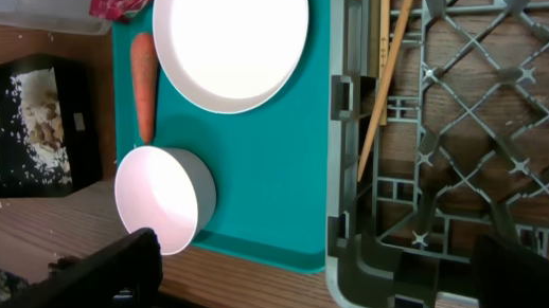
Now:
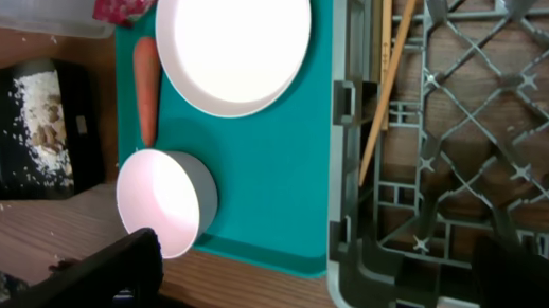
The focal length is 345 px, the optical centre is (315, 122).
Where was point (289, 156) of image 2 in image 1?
[288, 152]
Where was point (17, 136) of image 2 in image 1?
[15, 133]
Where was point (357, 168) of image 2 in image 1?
[356, 164]
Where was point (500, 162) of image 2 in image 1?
[499, 157]
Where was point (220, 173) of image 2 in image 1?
[219, 169]
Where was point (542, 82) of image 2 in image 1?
[540, 75]
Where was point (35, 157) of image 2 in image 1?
[33, 154]
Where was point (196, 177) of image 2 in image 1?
[194, 174]
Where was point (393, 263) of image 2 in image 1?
[392, 258]
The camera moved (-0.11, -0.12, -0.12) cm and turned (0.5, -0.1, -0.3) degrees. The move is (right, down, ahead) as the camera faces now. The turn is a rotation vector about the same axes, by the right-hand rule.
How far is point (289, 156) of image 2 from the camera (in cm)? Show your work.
Same point in image 1: (288, 152)
Lens distortion: small
Without the rotation = (288, 152) rotated by (-0.5, 0.1, 0.3) degrees = (288, 155)
Disparity in x = 288 - 289 = -1 px, too small to triangulate
Depth by eye ≈ 35.6 cm
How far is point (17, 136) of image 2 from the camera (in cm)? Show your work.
Same point in image 1: (15, 133)
Lens distortion: small
Without the rotation = (15, 133) rotated by (-0.5, 0.1, 0.3) degrees = (16, 134)
Disparity in y = 134 - 136 = -2 px, too small to triangulate
Depth by eye ≈ 53.3 cm
